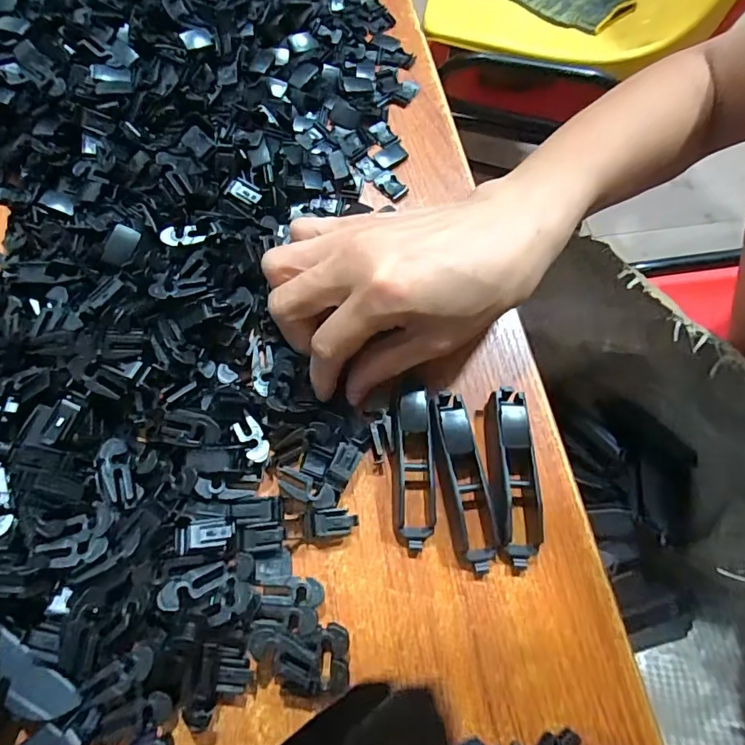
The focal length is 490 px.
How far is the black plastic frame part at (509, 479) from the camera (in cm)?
22.1
